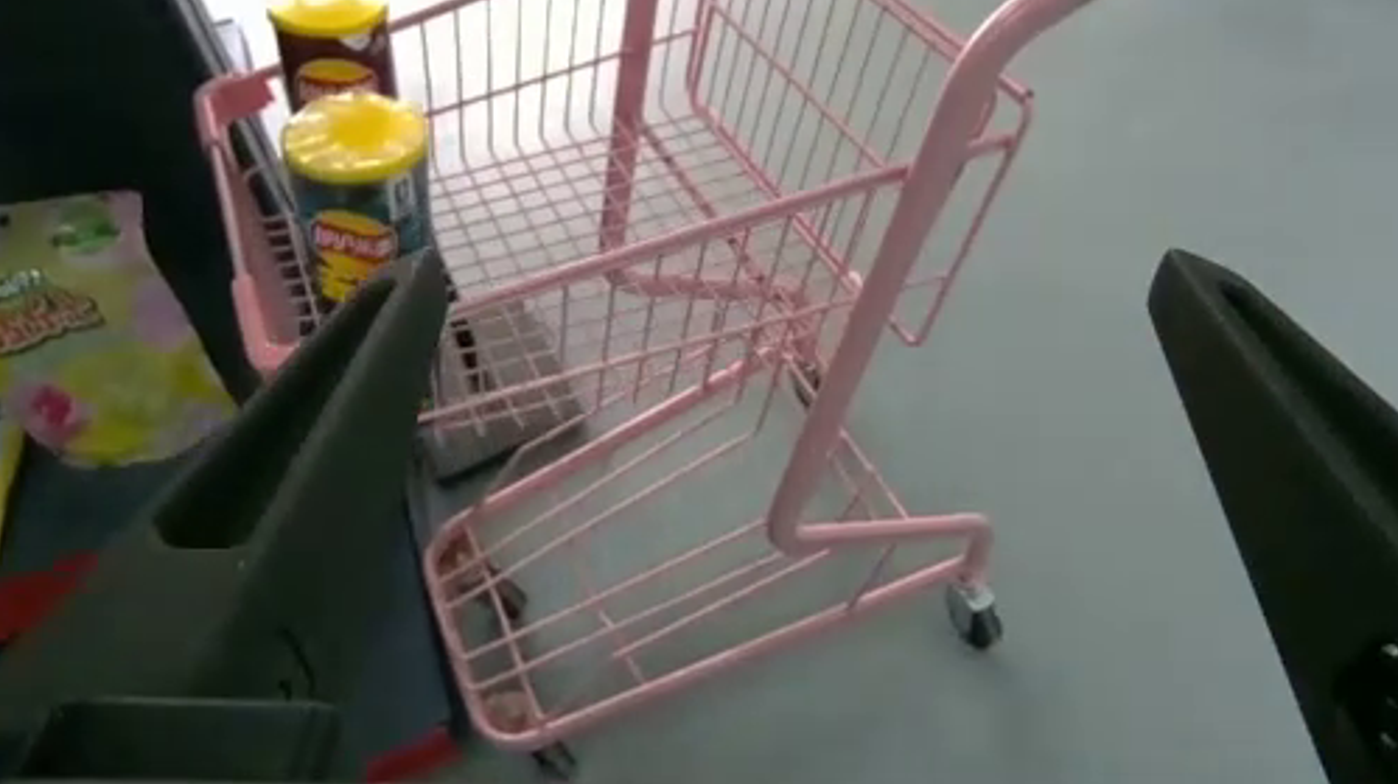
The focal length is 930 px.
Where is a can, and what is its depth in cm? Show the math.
Position in the image: (354, 135)
Edges: (298, 209), (426, 181)
Size in the image = √((426 - 298)² + (209 - 181)²) = 131 px
Real size ≈ 6.4 cm
Depth = focal length · real size / size in the image = 930 · 6.4 / 131 = 45.4 cm
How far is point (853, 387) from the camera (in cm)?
66.4
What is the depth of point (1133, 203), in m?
1.679
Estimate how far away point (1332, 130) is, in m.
1.834
